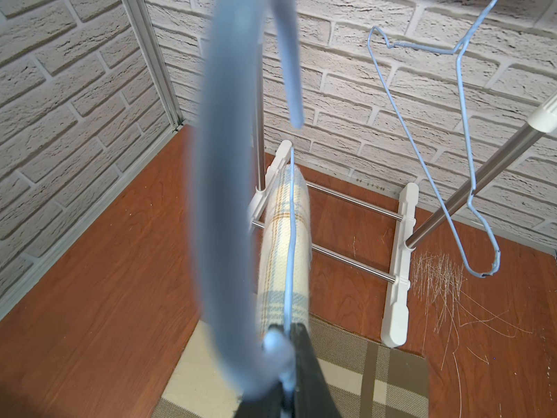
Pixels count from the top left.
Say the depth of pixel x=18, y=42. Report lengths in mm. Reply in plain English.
The range from the camera to pixel x=18, y=42 is 424 millimeters.
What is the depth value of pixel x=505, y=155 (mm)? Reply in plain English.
Pixel x=505, y=155 is at a depth of 289 millimeters.
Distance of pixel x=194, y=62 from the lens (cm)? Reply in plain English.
The estimated depth of pixel x=194, y=62 from the camera is 64.9 centimeters.
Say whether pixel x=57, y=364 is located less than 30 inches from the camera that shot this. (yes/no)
Yes
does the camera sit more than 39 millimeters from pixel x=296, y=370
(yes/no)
Yes
